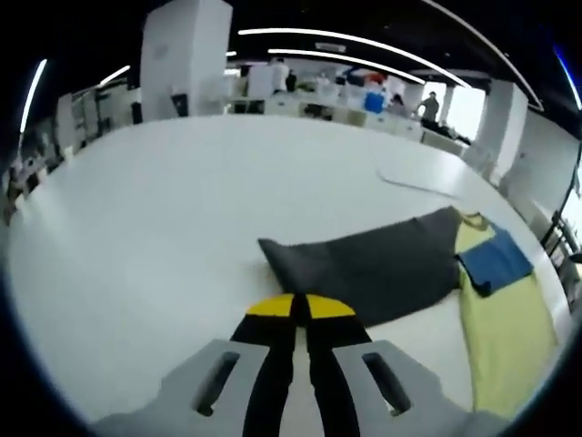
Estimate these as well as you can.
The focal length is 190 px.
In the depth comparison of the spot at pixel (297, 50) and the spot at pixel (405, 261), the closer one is the spot at pixel (405, 261).
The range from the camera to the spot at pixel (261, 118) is 78 centimetres.
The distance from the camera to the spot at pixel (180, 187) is 29 centimetres.
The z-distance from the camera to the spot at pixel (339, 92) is 193 centimetres.
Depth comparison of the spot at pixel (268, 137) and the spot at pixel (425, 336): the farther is the spot at pixel (268, 137).
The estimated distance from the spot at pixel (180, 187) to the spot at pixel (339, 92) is 226 centimetres.
